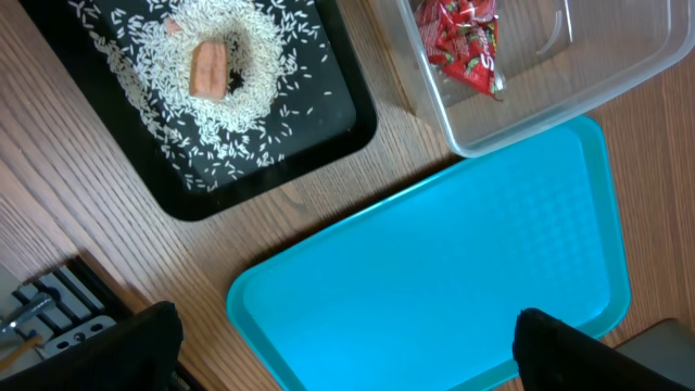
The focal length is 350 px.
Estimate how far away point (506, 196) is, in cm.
36.5
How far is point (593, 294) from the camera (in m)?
0.43
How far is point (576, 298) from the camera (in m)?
0.43
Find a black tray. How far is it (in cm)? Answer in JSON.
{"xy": [329, 137], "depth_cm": 31.5}
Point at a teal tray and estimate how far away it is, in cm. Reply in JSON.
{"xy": [380, 308], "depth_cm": 39.0}
